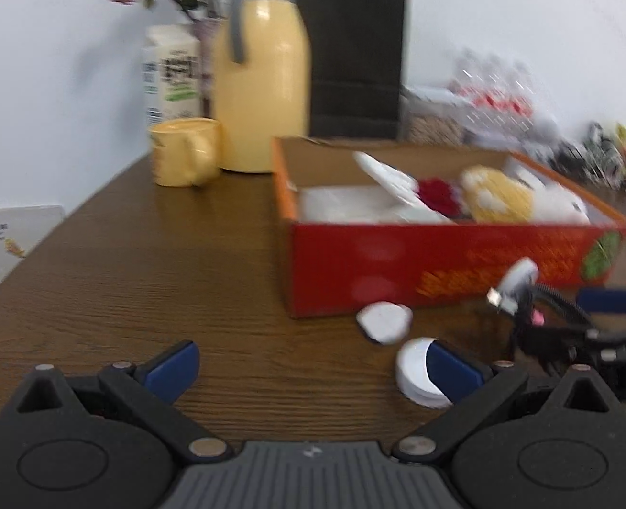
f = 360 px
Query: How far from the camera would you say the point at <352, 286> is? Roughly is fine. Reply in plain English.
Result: The distance between the lens and the point at <352, 286> is 224 mm.
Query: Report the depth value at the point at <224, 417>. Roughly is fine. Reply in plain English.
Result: The point at <224, 417> is at a depth of 168 mm.
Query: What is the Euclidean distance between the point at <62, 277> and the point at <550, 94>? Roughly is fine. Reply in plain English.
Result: The direct distance between the point at <62, 277> and the point at <550, 94> works out to 955 mm.
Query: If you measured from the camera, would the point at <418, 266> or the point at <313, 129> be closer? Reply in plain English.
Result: Of the point at <418, 266> and the point at <313, 129>, the camera is closer to the point at <418, 266>.
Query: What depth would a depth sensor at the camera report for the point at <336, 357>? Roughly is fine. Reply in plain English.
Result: From the lens, the point at <336, 357> is about 208 mm away.
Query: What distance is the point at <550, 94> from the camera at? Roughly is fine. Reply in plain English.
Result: Measured from the camera, the point at <550, 94> is 641 mm away.
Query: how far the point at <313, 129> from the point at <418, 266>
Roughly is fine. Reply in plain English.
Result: The point at <313, 129> and the point at <418, 266> sit about 443 mm from each other.
